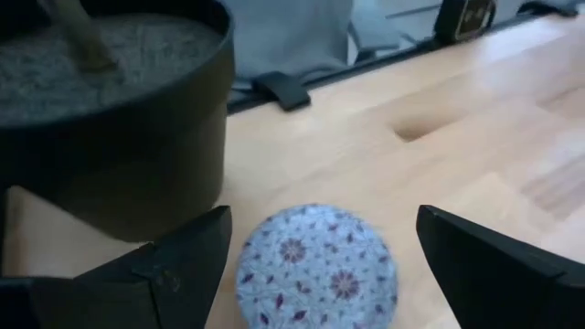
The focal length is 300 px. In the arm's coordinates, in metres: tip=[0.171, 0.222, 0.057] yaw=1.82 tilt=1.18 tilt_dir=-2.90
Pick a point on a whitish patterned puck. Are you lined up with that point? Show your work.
Whitish patterned puck: at (314, 265)
Going straight down, the gripper lands at: (319, 252)
Offset right in the picture: about -0.001 m
Offset up in the picture: about -0.006 m
Picture right, in the arm's axes = (cos(yaw), sin(yaw)) = (cos(1.82), sin(1.82)) = (-0.247, 0.969)
Picture up, in the arm's axes = (-sin(yaw), cos(yaw)) = (-0.969, -0.247)
Move = offset right * picture right + offset up * picture up = -0.001 * (-0.247, 0.969) + (-0.006) * (-0.969, -0.247) = (0.006, 0.001) m
New position = tip + move = (0.171, 0.222) + (0.006, 0.001) = (0.177, 0.223) m
Length of the move = sqrt(0.006^2 + 0.001^2) = 0.006 m
Lined up (within 0.02 m)? 0.006 < 0.02, so yes
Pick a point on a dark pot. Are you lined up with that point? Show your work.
Dark pot: at (111, 119)
Going straight down, the gripper lands at: (319, 252)
Offset right in the picture: about -0.071 m
Offset up in the picture: about 0.016 m
Picture right, in the arm's axes = (cos(yaw), sin(yaw)) = (cos(1.82), sin(1.82)) = (-0.247, 0.969)
Picture up, in the arm's axes = (-sin(yaw), cos(yaw)) = (-0.969, -0.247)
Move = offset right * picture right + offset up * picture up = -0.071 * (-0.247, 0.969) + 0.016 * (-0.969, -0.247) = (0.002, -0.073) m
New position = tip + move = (0.171, 0.222) + (0.002, -0.073) = (0.173, 0.149) m
Length of the move = sqrt(0.002^2 + (-0.073)^2) = 0.073 m
Lined up (within 0.02 m)? 0.073 >= 0.02, so no
